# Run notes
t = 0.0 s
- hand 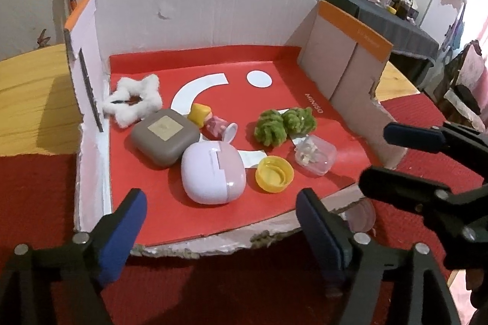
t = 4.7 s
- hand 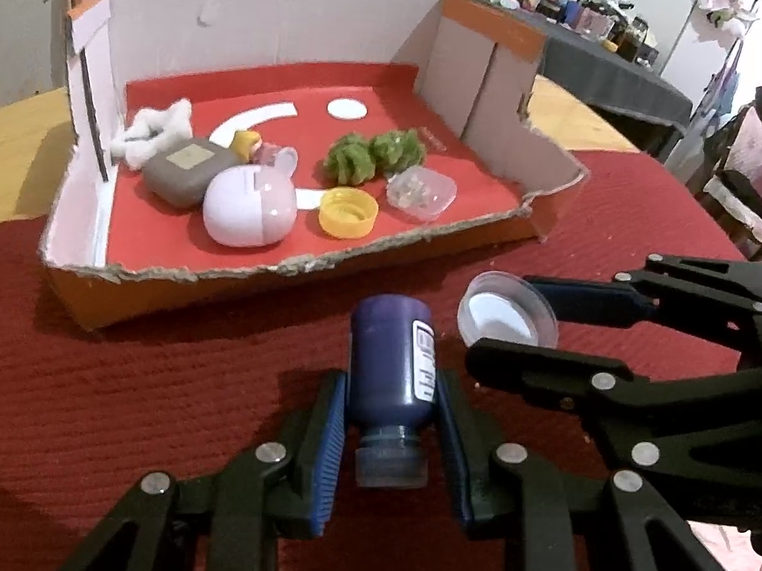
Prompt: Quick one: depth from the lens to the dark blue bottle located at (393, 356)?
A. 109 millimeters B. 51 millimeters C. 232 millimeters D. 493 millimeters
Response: A.

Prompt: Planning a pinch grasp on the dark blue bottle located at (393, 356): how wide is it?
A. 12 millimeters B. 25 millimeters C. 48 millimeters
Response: B.

